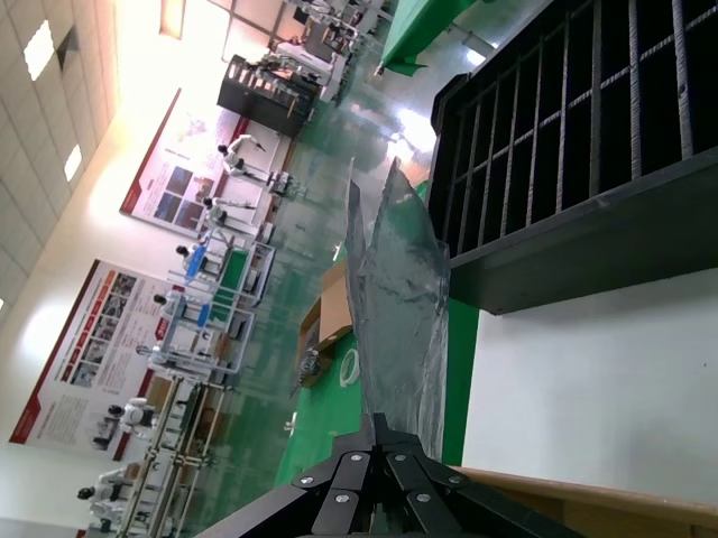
pixel column 173, row 467 distance to camera (m):
5.92
depth at pixel column 37, row 22 (m):
4.96
depth order pixel column 212, row 83 vs pixel column 28, row 479 - farther:
pixel column 212, row 83
est. distance pixel column 358, row 53 to pixel column 232, row 76 (m):
2.54
